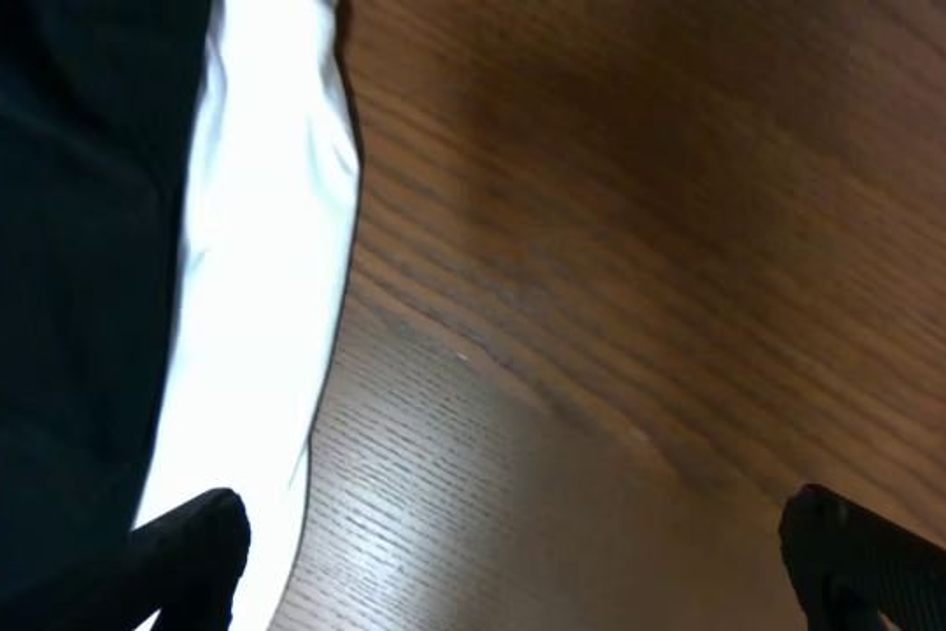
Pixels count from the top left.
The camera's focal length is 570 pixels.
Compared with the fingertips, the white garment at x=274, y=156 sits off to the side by 89 millimetres left.
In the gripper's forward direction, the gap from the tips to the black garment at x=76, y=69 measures 140 millimetres.
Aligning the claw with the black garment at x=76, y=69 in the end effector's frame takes 151 millimetres left and 63 millimetres up.
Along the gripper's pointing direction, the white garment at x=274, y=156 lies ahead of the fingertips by 143 millimetres.
